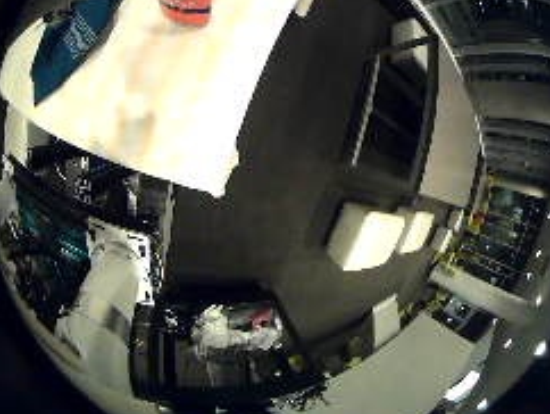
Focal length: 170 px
[INFO] the spot at pixel (339,180) distance to camera: 4.2 feet
[INFO] far object the spot at pixel (380,148) vs the spot at pixel (255,155): the spot at pixel (380,148)
[INFO] front-most of the spot at pixel (317,269), the spot at pixel (435,187): the spot at pixel (435,187)
[INFO] the spot at pixel (310,251) distance from viewpoint: 4.8 feet
[INFO] the spot at pixel (212,287) distance from lens: 4.2 feet
